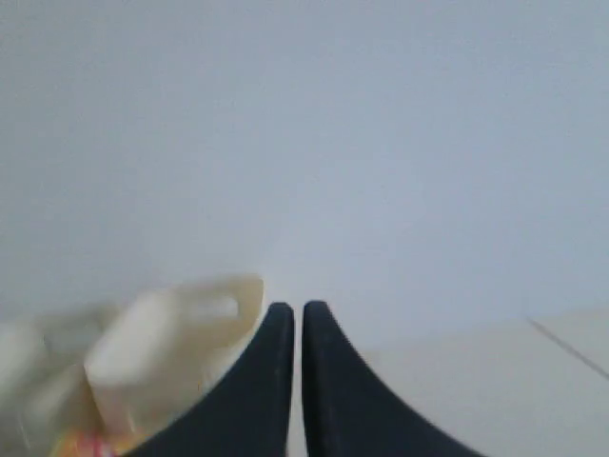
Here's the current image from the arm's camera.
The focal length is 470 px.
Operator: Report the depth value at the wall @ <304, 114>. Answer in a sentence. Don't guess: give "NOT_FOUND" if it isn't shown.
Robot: The wall @ <304, 114> has a depth from the camera of 25.0 in.
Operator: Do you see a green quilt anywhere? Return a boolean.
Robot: False
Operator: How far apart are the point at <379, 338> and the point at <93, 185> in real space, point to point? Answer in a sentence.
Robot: From the point at <379, 338> to the point at <93, 185> it is 18.2 in.
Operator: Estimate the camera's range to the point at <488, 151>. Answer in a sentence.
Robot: The camera sees the point at <488, 151> at a depth of 26.0 in.
